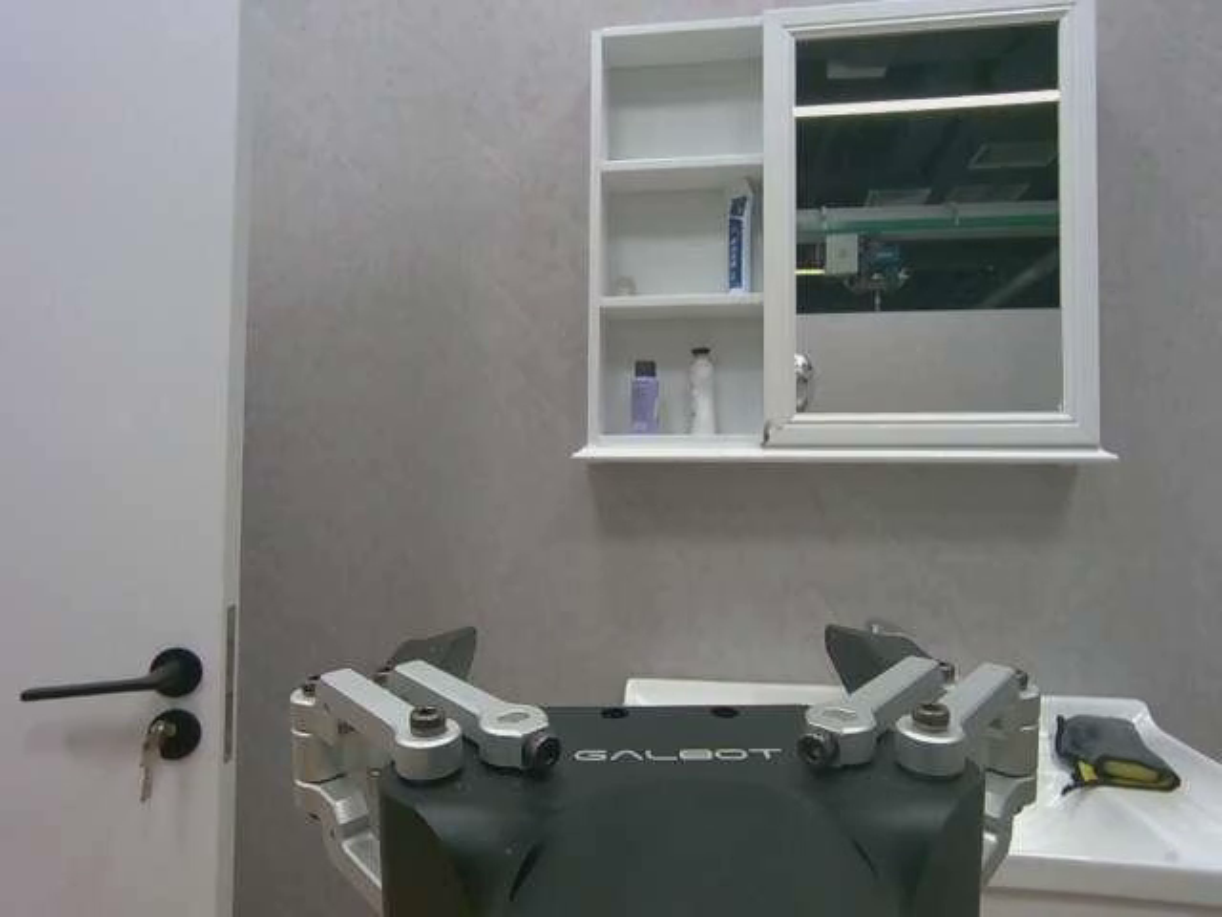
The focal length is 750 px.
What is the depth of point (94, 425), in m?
0.785
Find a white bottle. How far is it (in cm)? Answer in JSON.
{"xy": [701, 411], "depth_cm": 118.5}
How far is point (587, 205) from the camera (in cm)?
125.9
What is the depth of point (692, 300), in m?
1.150
